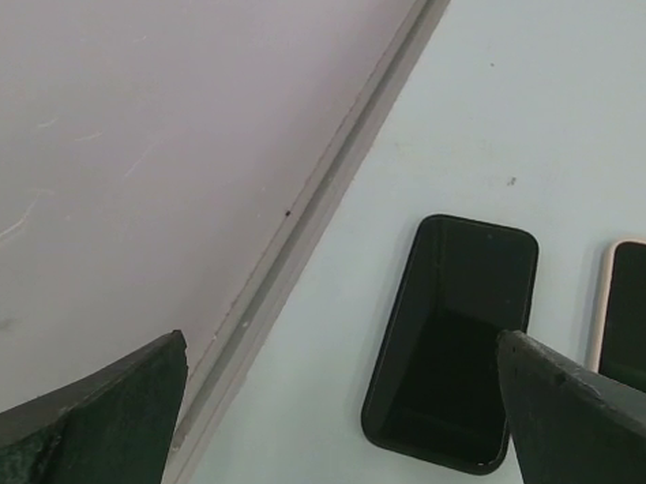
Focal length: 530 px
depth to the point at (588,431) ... 8.9 cm
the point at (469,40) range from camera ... 44.4 cm
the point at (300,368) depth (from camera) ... 29.5 cm
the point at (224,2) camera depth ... 28.0 cm
